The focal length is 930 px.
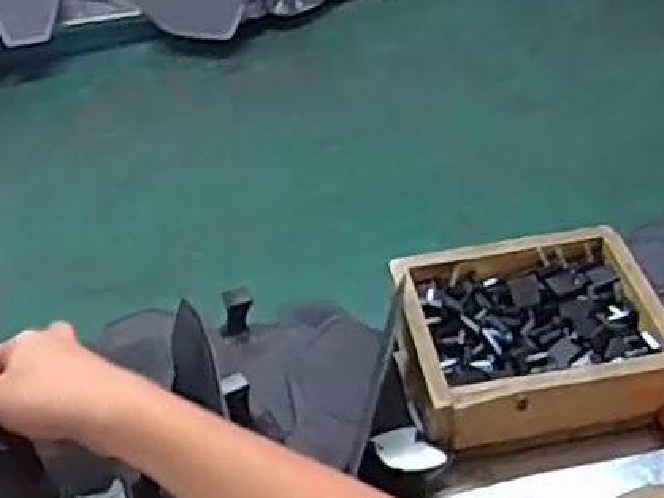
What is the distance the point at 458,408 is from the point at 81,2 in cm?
77.4

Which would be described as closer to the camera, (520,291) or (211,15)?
(520,291)

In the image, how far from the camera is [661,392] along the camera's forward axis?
0.623 m

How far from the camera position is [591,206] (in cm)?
81.5

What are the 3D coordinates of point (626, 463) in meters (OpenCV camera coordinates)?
(0.207, 0.151, 0.648)

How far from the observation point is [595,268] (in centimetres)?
70.7

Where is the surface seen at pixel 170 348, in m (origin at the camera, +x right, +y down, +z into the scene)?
(-0.118, 0.072, 0.682)

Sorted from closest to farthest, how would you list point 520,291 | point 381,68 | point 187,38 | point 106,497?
point 106,497, point 520,291, point 381,68, point 187,38

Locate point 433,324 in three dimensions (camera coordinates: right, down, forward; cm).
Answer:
(7.5, 5.6, 68.4)

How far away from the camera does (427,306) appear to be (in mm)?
687

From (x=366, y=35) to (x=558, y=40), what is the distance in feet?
0.680

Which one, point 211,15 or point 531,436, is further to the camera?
point 211,15

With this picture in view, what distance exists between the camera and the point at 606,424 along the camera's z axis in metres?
0.630

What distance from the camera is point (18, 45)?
41.67 inches

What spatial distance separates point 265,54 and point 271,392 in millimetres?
508

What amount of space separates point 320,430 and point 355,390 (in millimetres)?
42

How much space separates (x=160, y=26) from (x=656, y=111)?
56.9 centimetres

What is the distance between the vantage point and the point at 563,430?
62.7 centimetres

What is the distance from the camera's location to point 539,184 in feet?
2.830

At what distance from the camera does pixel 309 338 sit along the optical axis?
706 mm

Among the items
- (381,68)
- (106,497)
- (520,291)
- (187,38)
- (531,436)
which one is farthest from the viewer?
(187,38)

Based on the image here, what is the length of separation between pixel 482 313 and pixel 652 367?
136 mm
